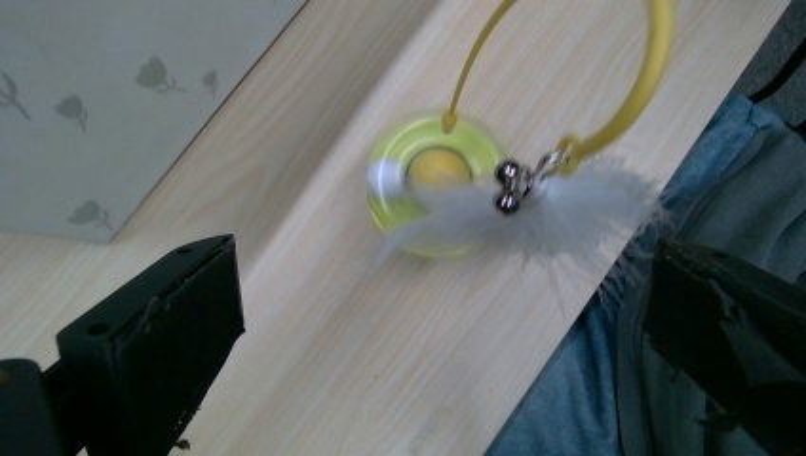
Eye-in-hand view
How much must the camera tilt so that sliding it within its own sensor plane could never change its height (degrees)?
Around 7 degrees.

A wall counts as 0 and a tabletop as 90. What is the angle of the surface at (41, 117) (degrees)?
Around 0 degrees.

